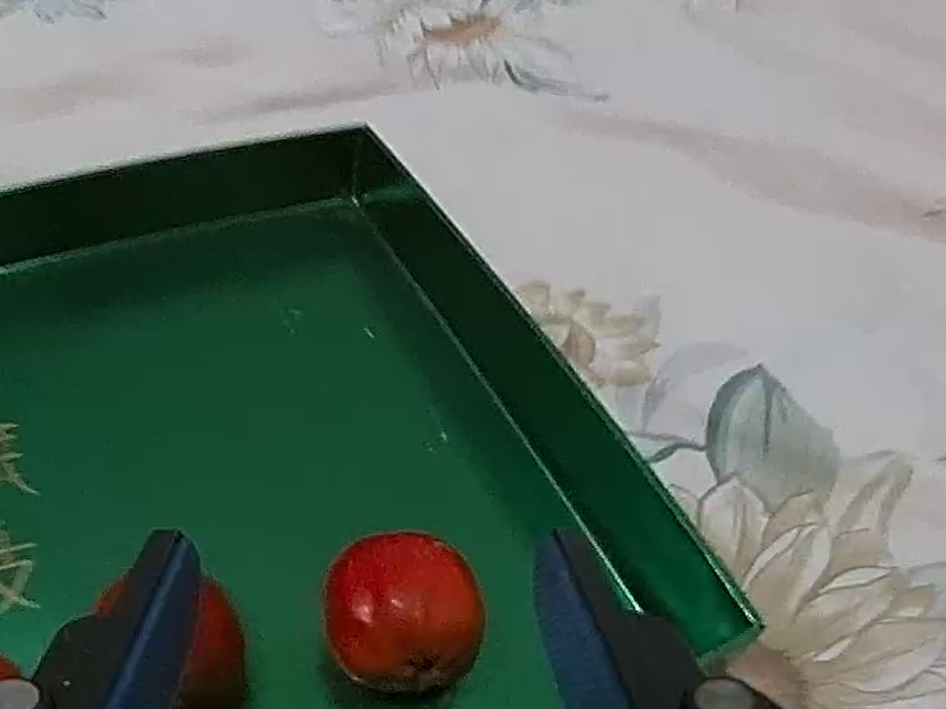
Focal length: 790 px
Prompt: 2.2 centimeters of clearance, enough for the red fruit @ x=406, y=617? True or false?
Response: false

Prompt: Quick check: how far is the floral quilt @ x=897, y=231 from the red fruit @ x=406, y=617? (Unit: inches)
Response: approximately 11.2 inches

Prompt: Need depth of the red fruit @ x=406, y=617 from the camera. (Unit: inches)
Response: approximately 5.8 inches

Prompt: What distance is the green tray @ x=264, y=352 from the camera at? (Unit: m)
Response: approximately 0.239 meters

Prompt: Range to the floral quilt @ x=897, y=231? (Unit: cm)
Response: approximately 28.8 centimeters

